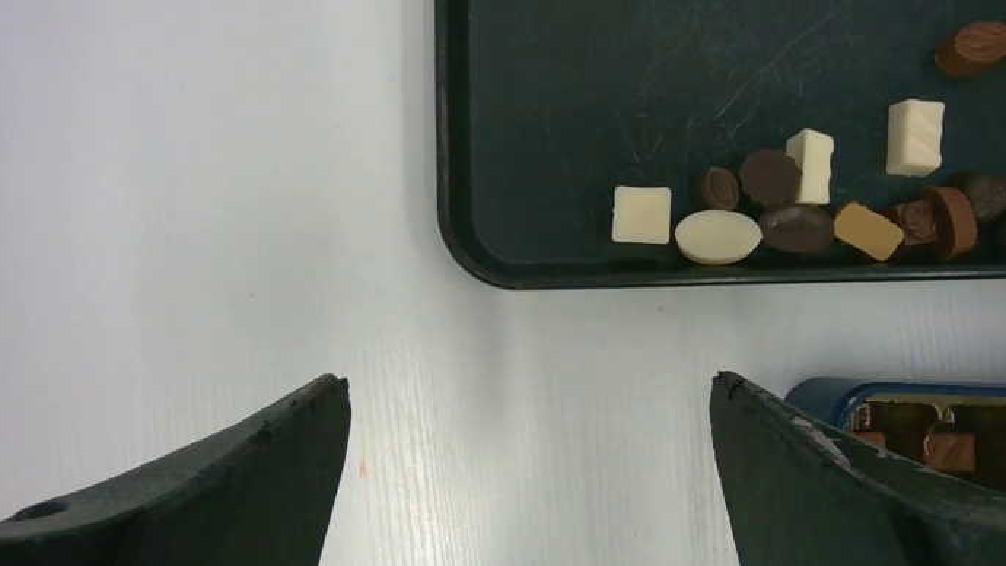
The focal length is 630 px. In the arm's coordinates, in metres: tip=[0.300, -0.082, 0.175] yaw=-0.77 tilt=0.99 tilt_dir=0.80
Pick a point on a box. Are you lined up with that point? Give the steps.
Box: at (958, 388)
Where the gripper would land, going straight down: (532, 379)
Error right in the image ~ 0.180 m
Error up in the image ~ -0.005 m
Image right, in the arm's axes = (cos(yaw), sin(yaw)) = (cos(-0.77), sin(-0.77)) = (0.718, -0.696)
Image up, in the arm's axes = (-sin(yaw), cos(yaw)) = (0.696, 0.718)
Move = error right * image right + error up * image up = 0.180 * (0.718, -0.696) + (-0.005) * (0.696, 0.718) = (0.126, -0.129) m
New position = tip + move = (0.300, -0.082) + (0.126, -0.129) = (0.426, -0.211) m
Length of the move = sqrt(0.126**2 + (-0.129)**2) = 0.180 m
Lined up (within 0.02 m)? 0.180 >= 0.02, so no
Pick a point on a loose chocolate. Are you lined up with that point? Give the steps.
Loose chocolate: at (716, 237)
Where the gripper would land, going straight down: (532, 379)
Error right in the image ~ 0.089 m
Error up in the image ~ 0.067 m
Image right, in the arm's axes = (cos(yaw), sin(yaw)) = (cos(-0.77), sin(-0.77)) = (0.718, -0.696)
Image up, in the arm's axes = (-sin(yaw), cos(yaw)) = (0.696, 0.718)
Move = error right * image right + error up * image up = 0.089 * (0.718, -0.696) + 0.067 * (0.696, 0.718) = (0.111, -0.014) m
New position = tip + move = (0.300, -0.082) + (0.111, -0.014) = (0.411, -0.096) m
Length of the move = sqrt(0.111**2 + (-0.014)**2) = 0.112 m
Lined up (within 0.02 m)? 0.112 >= 0.02, so no
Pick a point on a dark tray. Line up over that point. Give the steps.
Dark tray: at (608, 70)
Where the gripper would land, going straight down: (532, 379)
Error right in the image ~ 0.041 m
Error up in the image ~ 0.158 m
Image right, in the arm's axes = (cos(yaw), sin(yaw)) = (cos(-0.77), sin(-0.77)) = (0.718, -0.696)
Image up, in the arm's axes = (-sin(yaw), cos(yaw)) = (0.696, 0.718)
Move = error right * image right + error up * image up = 0.041 * (0.718, -0.696) + 0.158 * (0.696, 0.718) = (0.139, 0.085) m
New position = tip + move = (0.300, -0.082) + (0.139, 0.085) = (0.439, 0.003) m
Length of the move = sqrt(0.139**2 + 0.085**2) = 0.163 m
Lined up to begin with (within 0.02 m)? 0.163 >= 0.02, so no
